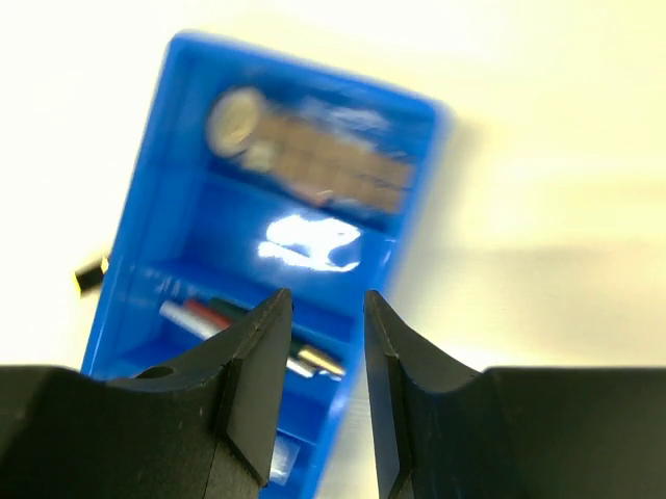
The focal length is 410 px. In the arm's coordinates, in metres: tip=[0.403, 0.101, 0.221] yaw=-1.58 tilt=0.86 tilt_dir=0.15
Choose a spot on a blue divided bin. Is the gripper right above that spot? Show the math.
Blue divided bin: at (198, 217)
Going straight down, the gripper lands at: (379, 264)
Error right in the image ≈ -0.163 m
Error up in the image ≈ 0.039 m
Image right, in the arm's axes = (cos(yaw), sin(yaw)) = (cos(-1.58), sin(-1.58)) = (-0.009, -1.000)
Image up, in the arm's axes = (-sin(yaw), cos(yaw)) = (1.000, -0.009)
Move = error right · image right + error up · image up = -0.163 · (-0.009, -1.000) + 0.039 · (1.000, -0.009) = (0.040, 0.163) m
New position = tip + move = (0.403, 0.101) + (0.040, 0.163) = (0.443, 0.264) m
Distance to move = √(0.040² + 0.163²) = 0.168 m
Lined up (within 0.02 m)? 0.168 ≥ 0.02, so no
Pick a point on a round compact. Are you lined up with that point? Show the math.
Round compact: at (236, 113)
Going straight down, the gripper lands at: (379, 264)
Error right in the image ≈ -0.110 m
Error up in the image ≈ 0.120 m
Image right, in the arm's axes = (cos(yaw), sin(yaw)) = (cos(-1.58), sin(-1.58)) = (-0.009, -1.000)
Image up, in the arm's axes = (-sin(yaw), cos(yaw)) = (1.000, -0.009)
Move = error right · image right + error up · image up = -0.110 · (-0.009, -1.000) + 0.120 · (1.000, -0.009) = (0.121, 0.109) m
New position = tip + move = (0.403, 0.101) + (0.121, 0.109) = (0.524, 0.210) m
Distance to move = √(0.121² + 0.109²) = 0.163 m
Lined up (within 0.02 m)? 0.163 ≥ 0.02, so no
